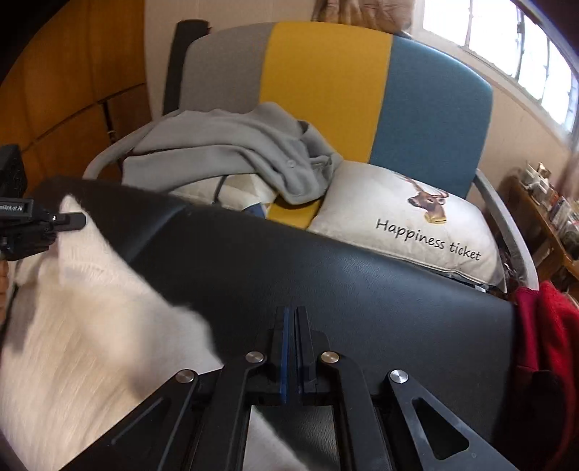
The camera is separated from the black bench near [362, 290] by 20.3 cm.
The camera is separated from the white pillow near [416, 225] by 40.7 cm.
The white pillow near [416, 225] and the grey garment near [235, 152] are 44.0 cm apart.
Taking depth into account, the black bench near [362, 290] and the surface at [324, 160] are 47.9 cm apart.
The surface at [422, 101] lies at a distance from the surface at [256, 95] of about 52.4 cm.
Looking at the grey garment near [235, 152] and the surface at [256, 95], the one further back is the surface at [256, 95].
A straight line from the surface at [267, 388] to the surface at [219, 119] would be 67.4 cm long.
